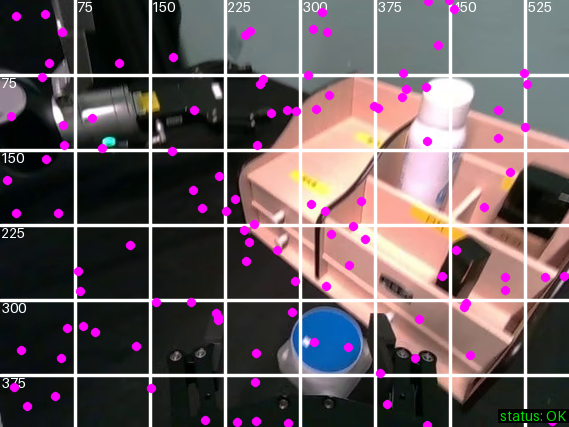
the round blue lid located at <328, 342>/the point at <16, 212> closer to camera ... the round blue lid located at <328, 342>
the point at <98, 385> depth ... 30.6cm
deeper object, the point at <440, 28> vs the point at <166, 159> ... the point at <166, 159>
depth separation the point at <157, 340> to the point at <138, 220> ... 12.3cm
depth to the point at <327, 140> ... 41.1cm
